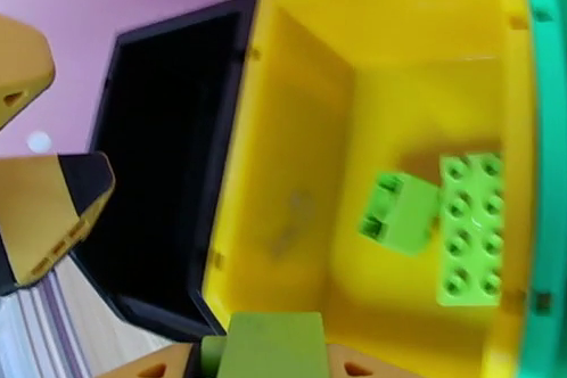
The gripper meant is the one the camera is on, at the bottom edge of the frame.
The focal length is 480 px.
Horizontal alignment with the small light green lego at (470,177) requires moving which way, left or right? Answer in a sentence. To line up with the small light green lego at (470,177), the gripper must shift right.
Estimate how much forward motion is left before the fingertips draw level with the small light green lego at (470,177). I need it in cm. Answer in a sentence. Projected onto the approach axis, the distance from the fingertips to the small light green lego at (470,177) comes to 9.9 cm.
